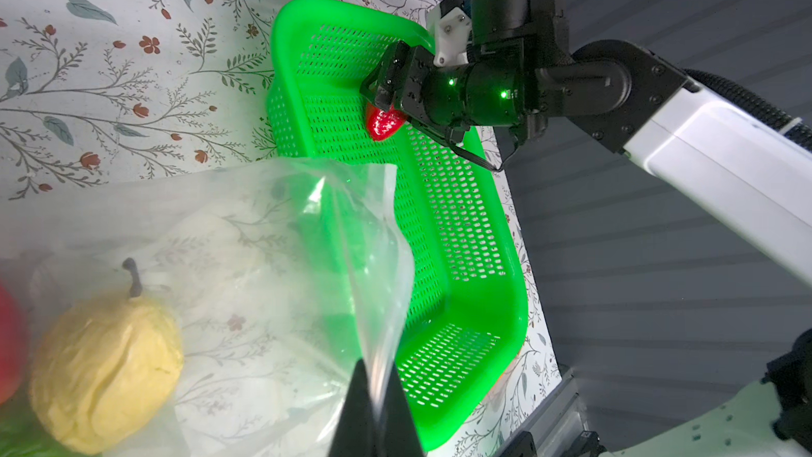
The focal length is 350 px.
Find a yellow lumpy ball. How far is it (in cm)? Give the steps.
Position in the image: (107, 367)
Edge pixels: (53, 327), (157, 410)
Span in pixels = √((157 − 53)² + (410 − 327)²) = 133 px
Physical span ≈ 6.7 cm
Distance = focal length × physical span / span in pixels = 350 × 6.7 / 133 = 17.6 cm
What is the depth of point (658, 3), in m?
0.571
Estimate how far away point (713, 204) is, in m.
0.221
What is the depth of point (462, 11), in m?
0.373
